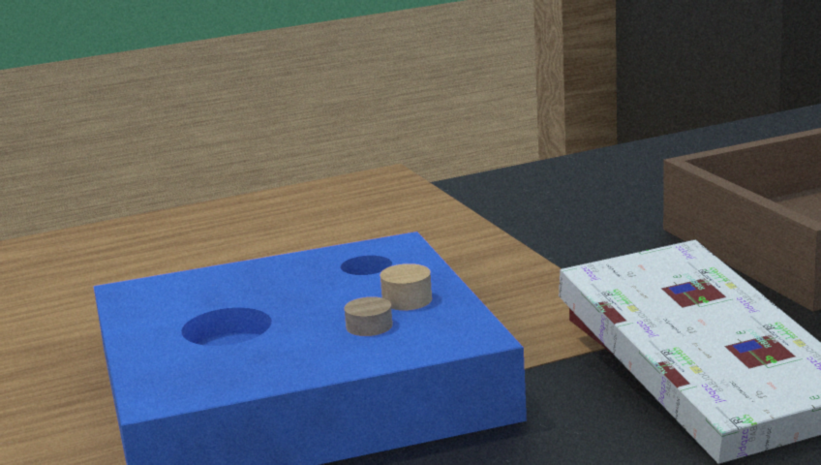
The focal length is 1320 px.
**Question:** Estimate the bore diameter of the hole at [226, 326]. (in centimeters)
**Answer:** 4cm

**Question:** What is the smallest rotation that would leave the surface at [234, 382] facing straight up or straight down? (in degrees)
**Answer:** 0 degrees

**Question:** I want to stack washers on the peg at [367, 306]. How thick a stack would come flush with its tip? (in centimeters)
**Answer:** 1cm

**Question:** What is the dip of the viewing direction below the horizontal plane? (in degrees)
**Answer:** 21 degrees

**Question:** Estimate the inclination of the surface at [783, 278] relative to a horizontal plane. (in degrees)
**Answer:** 90 degrees

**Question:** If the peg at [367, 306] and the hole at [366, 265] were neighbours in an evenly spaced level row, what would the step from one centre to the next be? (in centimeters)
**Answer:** 8cm

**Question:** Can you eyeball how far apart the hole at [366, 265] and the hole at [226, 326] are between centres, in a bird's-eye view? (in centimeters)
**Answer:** 10cm

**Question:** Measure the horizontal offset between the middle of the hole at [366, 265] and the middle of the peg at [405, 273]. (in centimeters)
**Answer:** 5cm

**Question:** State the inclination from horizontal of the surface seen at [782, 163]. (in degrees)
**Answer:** 90 degrees

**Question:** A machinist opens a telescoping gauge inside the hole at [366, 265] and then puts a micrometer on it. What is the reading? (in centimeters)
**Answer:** 3cm

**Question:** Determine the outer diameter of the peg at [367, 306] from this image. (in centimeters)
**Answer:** 2cm

